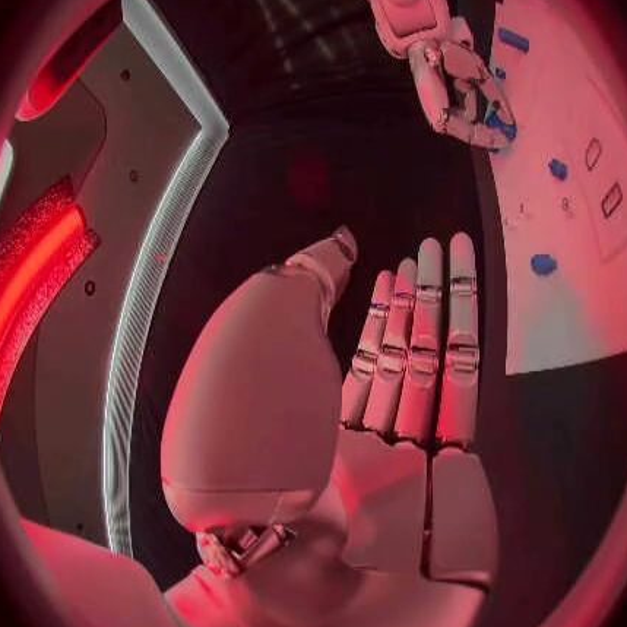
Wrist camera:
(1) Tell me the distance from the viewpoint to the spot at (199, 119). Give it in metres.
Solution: The spot at (199, 119) sits about 1.301 metres away.
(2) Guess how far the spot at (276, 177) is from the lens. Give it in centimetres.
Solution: That's 99.5 centimetres.
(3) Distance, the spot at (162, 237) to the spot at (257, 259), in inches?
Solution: Around 39.3 inches.
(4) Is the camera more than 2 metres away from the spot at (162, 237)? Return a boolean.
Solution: false
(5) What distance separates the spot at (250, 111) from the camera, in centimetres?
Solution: Approximately 134.2 centimetres.
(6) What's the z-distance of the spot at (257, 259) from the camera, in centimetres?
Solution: I'd say 90.4 centimetres.
